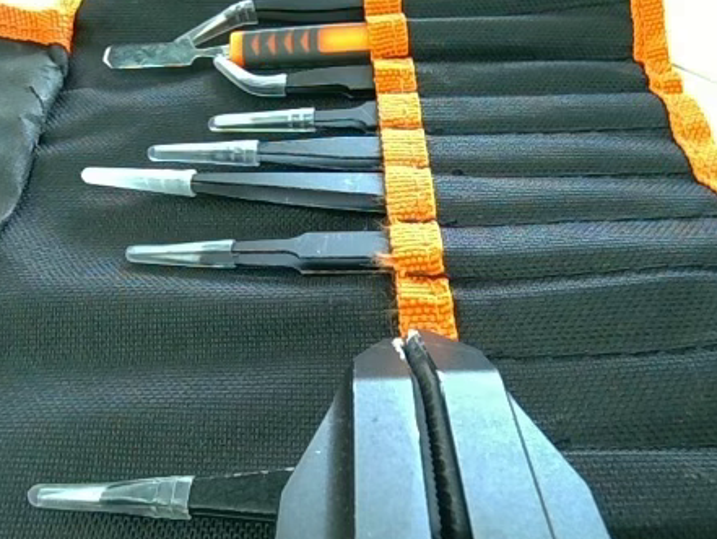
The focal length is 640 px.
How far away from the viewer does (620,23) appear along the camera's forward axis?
164 millimetres

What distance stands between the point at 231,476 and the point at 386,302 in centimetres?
4.4

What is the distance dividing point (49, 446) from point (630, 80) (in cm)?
15.0

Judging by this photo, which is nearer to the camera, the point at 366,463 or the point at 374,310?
the point at 366,463

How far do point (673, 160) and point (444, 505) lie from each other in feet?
0.352

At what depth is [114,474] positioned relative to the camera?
0.357 ft

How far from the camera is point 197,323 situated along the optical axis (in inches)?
5.12

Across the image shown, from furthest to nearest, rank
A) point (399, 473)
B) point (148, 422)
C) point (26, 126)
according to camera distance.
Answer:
point (26, 126) > point (148, 422) > point (399, 473)

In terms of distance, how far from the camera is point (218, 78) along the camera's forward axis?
160 millimetres

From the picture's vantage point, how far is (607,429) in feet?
0.360

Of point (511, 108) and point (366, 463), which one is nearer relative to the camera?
point (366, 463)

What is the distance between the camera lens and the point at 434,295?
0.129 meters

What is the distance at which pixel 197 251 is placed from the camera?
12.2cm

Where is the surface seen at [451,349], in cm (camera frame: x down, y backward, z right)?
(1.2, -9.7, 1.4)

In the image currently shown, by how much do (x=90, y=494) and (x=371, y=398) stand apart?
0.201 ft

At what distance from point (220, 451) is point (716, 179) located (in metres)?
0.111

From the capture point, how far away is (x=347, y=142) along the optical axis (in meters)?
0.138

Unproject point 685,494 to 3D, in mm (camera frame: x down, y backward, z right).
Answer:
(36, -100, 52)

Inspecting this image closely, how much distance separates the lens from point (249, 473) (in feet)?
0.349

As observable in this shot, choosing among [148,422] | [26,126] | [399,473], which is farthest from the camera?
[26,126]

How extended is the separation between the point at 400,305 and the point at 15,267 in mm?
87

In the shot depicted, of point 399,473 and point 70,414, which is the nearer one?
point 399,473

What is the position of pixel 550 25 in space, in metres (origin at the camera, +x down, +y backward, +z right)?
(-0.060, -0.163, 0.048)
